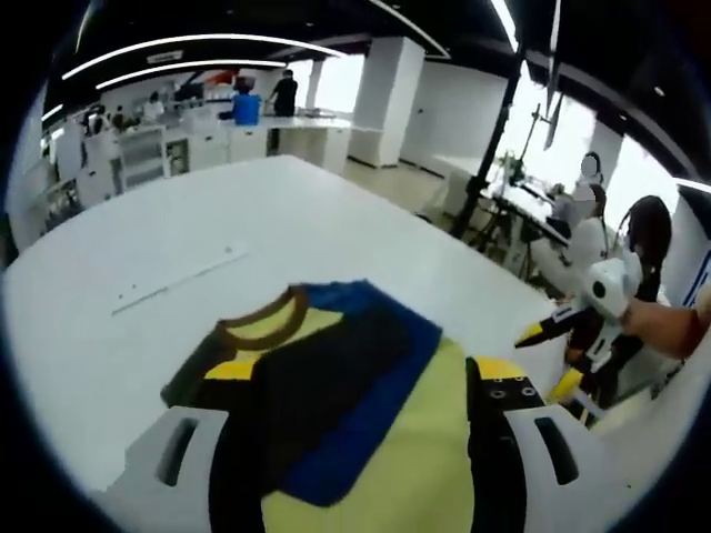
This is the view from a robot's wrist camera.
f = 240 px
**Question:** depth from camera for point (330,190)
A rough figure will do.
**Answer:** 67 centimetres.

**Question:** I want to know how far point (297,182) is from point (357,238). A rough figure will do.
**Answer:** I get 34 centimetres.

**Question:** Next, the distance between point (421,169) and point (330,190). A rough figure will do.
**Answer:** Around 425 centimetres.

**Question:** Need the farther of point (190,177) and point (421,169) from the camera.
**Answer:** Farther: point (421,169)

